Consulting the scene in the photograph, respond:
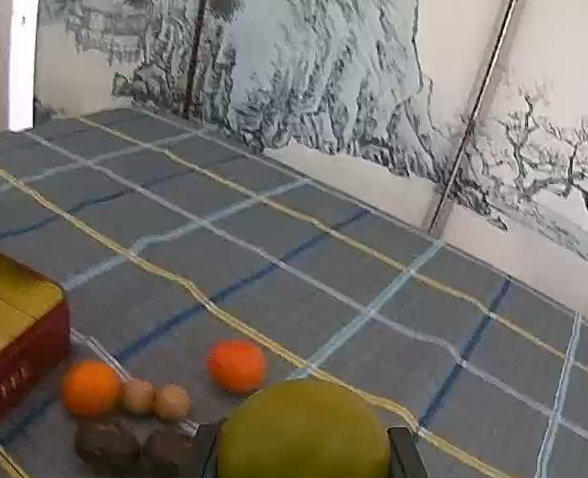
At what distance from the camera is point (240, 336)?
1.349 ft

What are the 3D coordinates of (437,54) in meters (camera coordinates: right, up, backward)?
(0.208, 0.276, -0.707)

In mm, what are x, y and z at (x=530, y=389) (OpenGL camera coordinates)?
(223, -136, -431)

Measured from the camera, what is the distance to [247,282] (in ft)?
1.579

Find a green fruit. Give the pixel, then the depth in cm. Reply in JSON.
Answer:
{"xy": [304, 460], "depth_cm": 9.3}

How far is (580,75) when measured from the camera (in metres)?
0.607

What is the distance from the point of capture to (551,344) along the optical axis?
510mm

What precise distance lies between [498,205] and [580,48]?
26.8 centimetres

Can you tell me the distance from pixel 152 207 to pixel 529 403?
0.444 metres

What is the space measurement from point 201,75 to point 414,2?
0.401m

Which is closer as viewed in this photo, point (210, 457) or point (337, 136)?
point (210, 457)

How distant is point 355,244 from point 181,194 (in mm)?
215

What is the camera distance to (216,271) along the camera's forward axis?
485mm

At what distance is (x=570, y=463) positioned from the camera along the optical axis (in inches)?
13.97

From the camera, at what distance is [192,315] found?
421mm

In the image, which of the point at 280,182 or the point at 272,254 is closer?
the point at 272,254

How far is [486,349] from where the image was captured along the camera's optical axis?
0.472 metres
